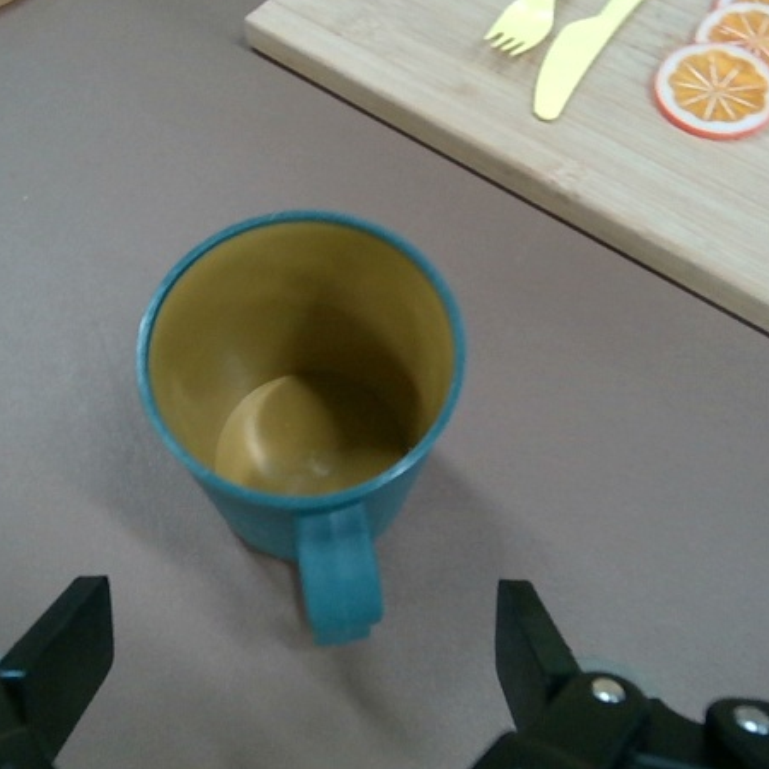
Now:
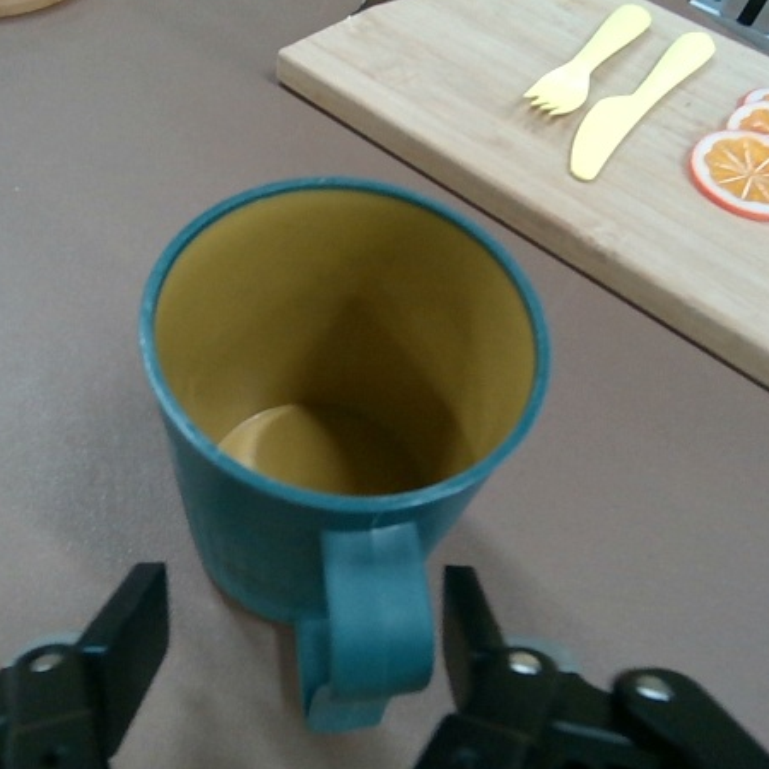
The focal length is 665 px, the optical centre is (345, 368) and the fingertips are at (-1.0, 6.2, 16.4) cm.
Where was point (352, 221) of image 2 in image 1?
[305, 243]
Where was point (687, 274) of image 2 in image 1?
[645, 207]
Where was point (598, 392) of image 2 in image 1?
[561, 328]
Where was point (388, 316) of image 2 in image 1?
[351, 307]
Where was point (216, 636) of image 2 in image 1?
[242, 575]
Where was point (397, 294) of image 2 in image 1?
[354, 292]
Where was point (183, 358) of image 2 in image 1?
[176, 376]
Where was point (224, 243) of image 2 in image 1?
[202, 278]
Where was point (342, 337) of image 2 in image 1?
[317, 324]
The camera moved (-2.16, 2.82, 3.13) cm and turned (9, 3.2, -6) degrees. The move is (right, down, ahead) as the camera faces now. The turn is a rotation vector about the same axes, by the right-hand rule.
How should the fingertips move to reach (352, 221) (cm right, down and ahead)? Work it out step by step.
Match in image 1: (305, 243)
Lens distortion: small
Without the rotation = (305, 243) rotated by (-9, -3.2, 6) degrees = (276, 343)
Parallax in y = 343 - 221 = 122 px
Pixels from centre = 343 - 368 = -25 px
Depth = (focal length * move down - pixels from centre * move ahead) / parallax = (665 * 2.82 - (-25) * 3.13) / 122 = (1875.3 - (-78.25)) / 122 = 1953.55 / 122 = 16.0 cm
Right of the camera = (x - centre x) * depth / focal length = (352 - 345) * 16.0 / 665 = 0.2 cm
Down from the camera = (y - centre y) * depth / focal length = (221 - 368) * 16.0 / 665 = -3.5 cm
Offset = (right, down, depth) - fingertips = (0.2, -3.5, 16.0) - (-1.0, 6.2, 16.4) = (1.2, -9.7, -0.4) cm
Would the fingertips close on that exact spot? no
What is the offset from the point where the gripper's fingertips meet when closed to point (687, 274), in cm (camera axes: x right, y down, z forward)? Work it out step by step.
Match in image 1: (645, 207)
Lens distortion: small
Without the rotation = (645, 207) rotated by (-9, -3.2, 6) degrees = (605, 345)
Parallax in x = 605 - 687 = -82 px
Pixels from centre = 605 - 345 = 260 px
Depth = (focal length * move right - pixels from centre * move ahead) / parallax = (665 * (-2.16) - 260 * 3.13) / (-82) = (-1436.4 - 813.8) / (-82) = -2250.2 / (-82) = 27.4 cm
Right of the camera = (x - centre x) * depth / focal length = (687 - 345) * 27.4 / 665 = 14.1 cm
Down from the camera = (y - centre y) * depth / focal length = (274 - 368) * 27.4 / 665 = -3.9 cm
Offset = (right, down, depth) - fingertips = (14.1, -3.9, 27.4) - (-1.0, 6.2, 16.4) = (15.1, -10.1, 11.0) cm
Would the fingertips close on that exact spot? no
